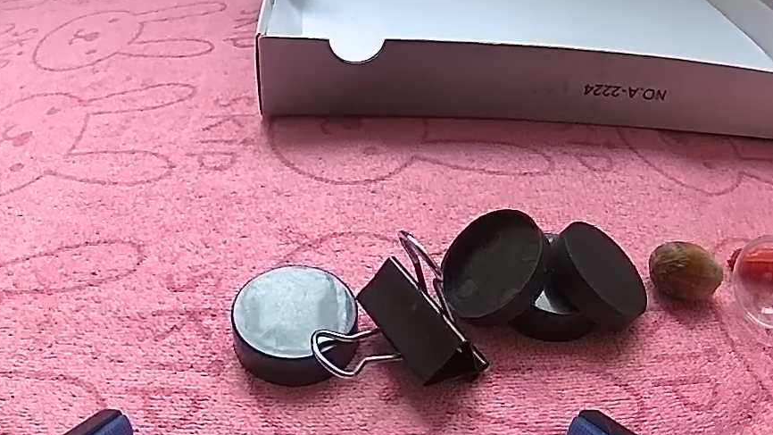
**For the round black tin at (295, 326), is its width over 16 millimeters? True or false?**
True

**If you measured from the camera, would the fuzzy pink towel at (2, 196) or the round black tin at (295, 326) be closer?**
round black tin

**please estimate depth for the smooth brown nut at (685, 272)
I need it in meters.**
0.183

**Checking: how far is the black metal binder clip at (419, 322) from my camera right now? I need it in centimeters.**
16.4

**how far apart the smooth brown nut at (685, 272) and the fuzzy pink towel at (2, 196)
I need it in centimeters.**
23.9

